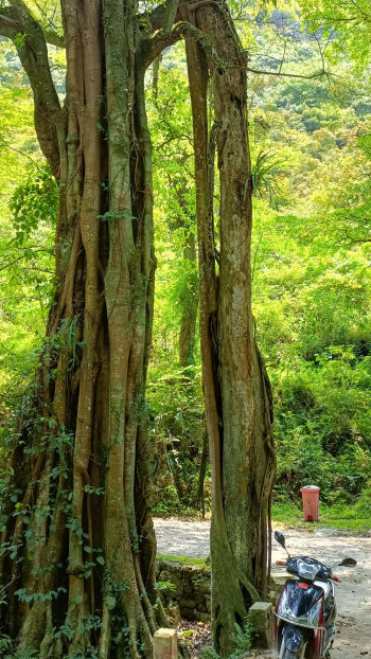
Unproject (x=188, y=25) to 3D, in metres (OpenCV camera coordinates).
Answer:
(0.03, -3.06, 6.65)

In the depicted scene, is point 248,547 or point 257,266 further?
point 257,266

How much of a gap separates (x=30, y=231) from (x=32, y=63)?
1.96m

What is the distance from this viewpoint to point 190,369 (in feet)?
42.0

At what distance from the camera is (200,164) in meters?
7.00

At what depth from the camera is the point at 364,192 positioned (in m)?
13.4

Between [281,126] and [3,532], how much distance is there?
17329mm

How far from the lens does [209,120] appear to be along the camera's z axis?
26.4ft

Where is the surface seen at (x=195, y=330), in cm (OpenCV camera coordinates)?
(21, 1, 1437)

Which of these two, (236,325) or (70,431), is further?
(236,325)

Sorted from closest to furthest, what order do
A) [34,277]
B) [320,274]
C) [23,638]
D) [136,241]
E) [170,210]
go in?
1. [23,638]
2. [136,241]
3. [34,277]
4. [170,210]
5. [320,274]

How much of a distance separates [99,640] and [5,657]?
0.72 metres

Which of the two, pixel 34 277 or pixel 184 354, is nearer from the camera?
pixel 34 277

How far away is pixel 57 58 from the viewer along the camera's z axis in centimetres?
1259

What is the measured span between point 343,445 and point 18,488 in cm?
930

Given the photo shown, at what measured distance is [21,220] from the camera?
7.85 metres

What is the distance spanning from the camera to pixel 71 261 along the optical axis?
19.6 ft

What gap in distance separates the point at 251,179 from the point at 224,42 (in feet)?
4.90

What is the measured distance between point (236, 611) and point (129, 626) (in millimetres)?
1445

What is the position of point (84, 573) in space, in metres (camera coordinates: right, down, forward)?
(-0.79, 1.91, 5.34)

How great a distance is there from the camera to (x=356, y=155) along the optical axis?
16.4 metres

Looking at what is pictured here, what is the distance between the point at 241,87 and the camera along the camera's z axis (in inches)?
273

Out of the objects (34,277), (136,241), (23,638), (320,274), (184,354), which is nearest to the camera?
(23,638)
